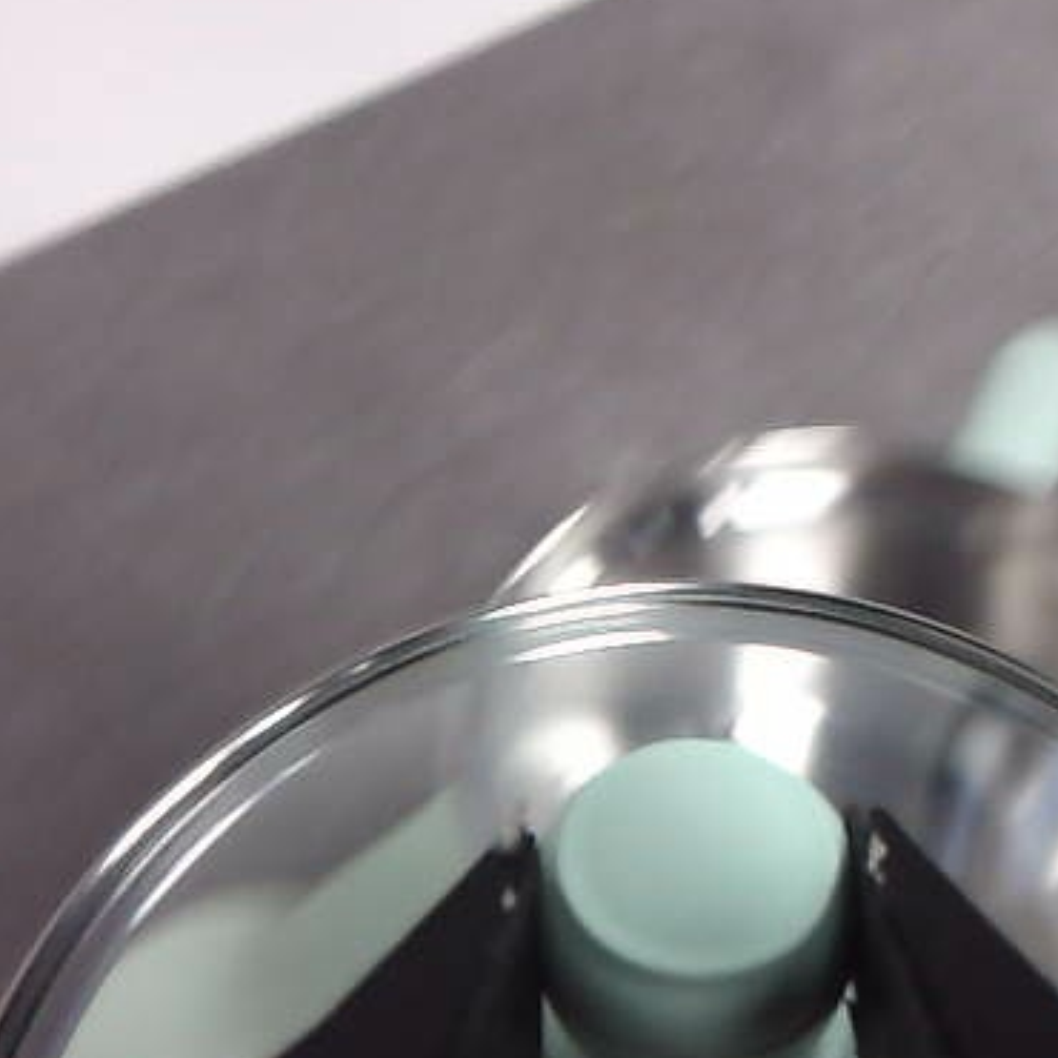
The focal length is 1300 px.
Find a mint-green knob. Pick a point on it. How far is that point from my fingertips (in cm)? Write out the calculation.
Where the fingertips would meet: at (707, 865), depth ≈ 12.3 cm
Mint-green knob: at (696, 859), depth ≈ 11.5 cm
Ahead = object depth − fingertip depth = 11.5 − 12.3 = -0.8 cm
Right of the fingertips ≈ -0.1 cm
Down from the fingertips ≈ -0.3 cm
Distance = √(ahead² + right² + down²) = √((-0.8)² + (-0.1)² + (-0.3)²) = 0.9 cm
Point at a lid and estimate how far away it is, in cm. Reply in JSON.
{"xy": [264, 882], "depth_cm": 17.7}
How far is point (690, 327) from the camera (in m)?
0.55
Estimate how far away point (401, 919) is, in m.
0.18
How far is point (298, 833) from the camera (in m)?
0.18
